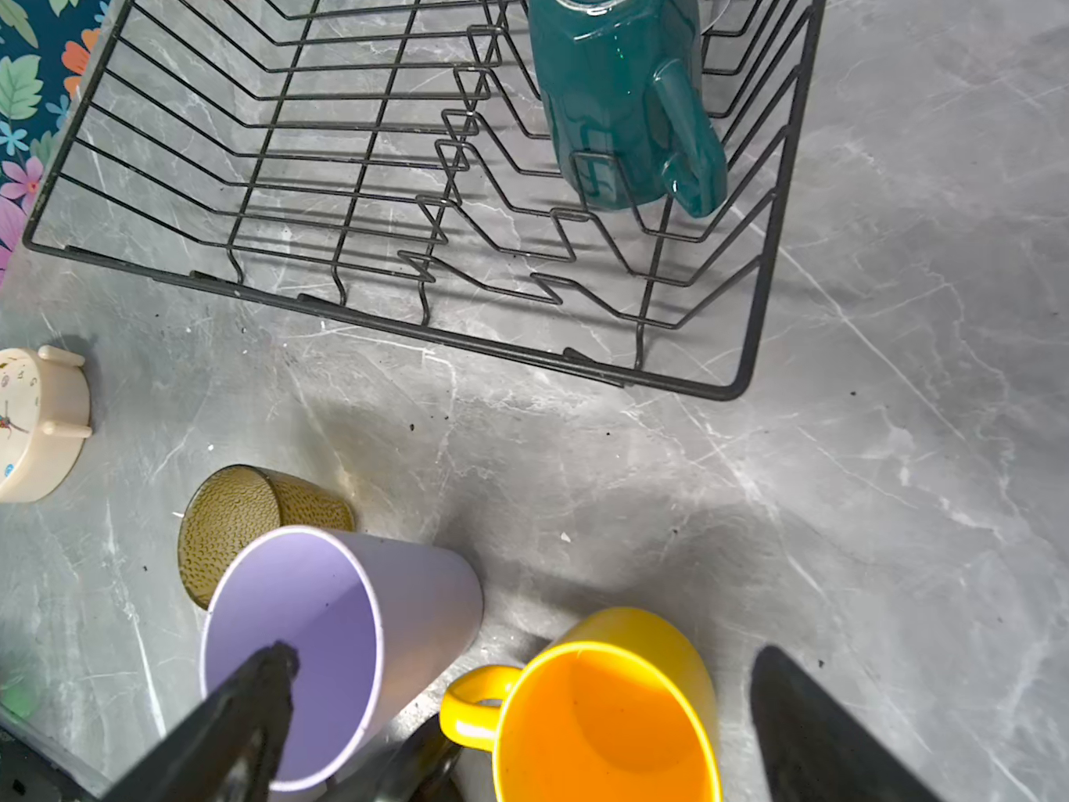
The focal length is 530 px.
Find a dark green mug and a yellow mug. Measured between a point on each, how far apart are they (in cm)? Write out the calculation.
Dark green mug: at (616, 48), depth ≈ 21.6 cm
Yellow mug: at (600, 727), depth ≈ 26.8 cm
Difference across the image ≈ 29.3 cm
Depth difference = 26.8 - 21.6 = 5.2 cm
Straight-line distance = √(difference across the image² + depth difference²) = √(29.3² + 5.2²) = 29.8 cm
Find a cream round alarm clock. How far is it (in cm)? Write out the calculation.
Position in the image: (17, 430)
Edges: (15, 348), (18, 501)
Size in the image = √((18 - 15)² + (501 - 348)²) = 153 px
Real size ≈ 12.8 cm
Distance = focal length × real size / size in the image = 530 × 12.8 / 153 = 44.3 cm
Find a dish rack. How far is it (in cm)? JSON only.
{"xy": [303, 152], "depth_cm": 44.7}
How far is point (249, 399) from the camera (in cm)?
40.7
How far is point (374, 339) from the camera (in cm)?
38.0
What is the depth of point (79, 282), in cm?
51.5
